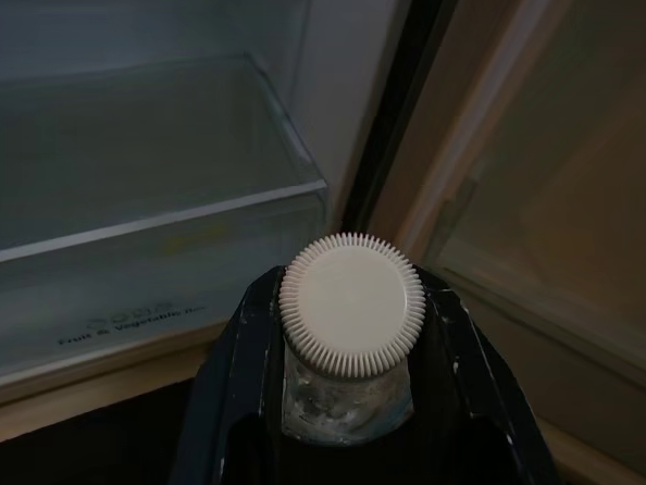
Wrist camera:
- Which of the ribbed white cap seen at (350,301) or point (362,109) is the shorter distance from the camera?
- The ribbed white cap seen at (350,301)
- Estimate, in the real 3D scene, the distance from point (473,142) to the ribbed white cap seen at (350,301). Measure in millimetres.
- 260 mm
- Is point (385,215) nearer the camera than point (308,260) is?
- No
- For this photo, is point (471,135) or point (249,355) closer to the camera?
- Point (249,355)
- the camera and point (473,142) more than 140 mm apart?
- Yes
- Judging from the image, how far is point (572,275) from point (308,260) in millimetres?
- 331 mm
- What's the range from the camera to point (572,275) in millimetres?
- 351 mm
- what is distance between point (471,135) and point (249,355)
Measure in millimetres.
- 274 mm
